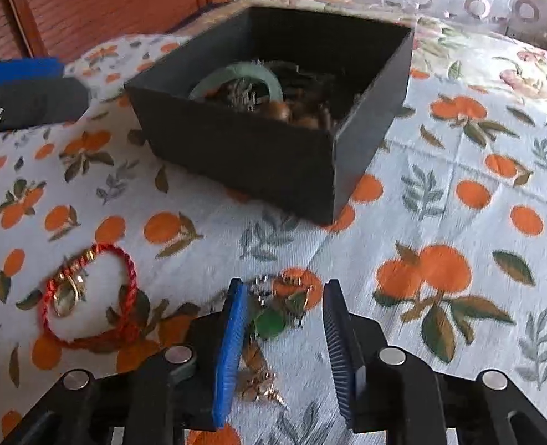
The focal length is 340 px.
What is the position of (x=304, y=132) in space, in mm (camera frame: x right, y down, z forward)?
(11, -33, 122)

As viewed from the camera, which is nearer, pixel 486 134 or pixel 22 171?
pixel 486 134

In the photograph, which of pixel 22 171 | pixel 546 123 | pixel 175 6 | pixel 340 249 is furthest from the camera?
pixel 175 6

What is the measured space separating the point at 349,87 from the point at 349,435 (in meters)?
0.207

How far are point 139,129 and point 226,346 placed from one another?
0.201 m

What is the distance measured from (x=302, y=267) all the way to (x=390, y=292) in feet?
0.134

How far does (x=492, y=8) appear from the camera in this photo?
128.9cm

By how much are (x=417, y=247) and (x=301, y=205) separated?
0.191 ft

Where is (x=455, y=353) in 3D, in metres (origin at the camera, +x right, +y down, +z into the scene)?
(0.073, 0.054, 0.117)

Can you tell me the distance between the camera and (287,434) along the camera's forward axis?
0.109 m

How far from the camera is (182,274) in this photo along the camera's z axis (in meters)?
0.156

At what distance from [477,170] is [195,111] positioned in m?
0.159

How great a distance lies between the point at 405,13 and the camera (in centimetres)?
99.3

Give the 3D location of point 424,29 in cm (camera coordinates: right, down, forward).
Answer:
(48.6, -62.0, 89.8)

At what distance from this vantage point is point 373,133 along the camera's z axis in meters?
0.165

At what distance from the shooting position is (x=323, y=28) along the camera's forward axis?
0.674 feet

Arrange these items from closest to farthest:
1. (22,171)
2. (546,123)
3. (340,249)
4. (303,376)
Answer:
1. (303,376)
2. (340,249)
3. (546,123)
4. (22,171)

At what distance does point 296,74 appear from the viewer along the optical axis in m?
0.215

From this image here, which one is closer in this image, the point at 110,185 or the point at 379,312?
the point at 379,312

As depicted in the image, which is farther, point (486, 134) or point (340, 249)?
point (486, 134)

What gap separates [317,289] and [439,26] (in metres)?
1.163

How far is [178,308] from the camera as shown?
0.146 metres

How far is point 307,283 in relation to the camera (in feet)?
0.480
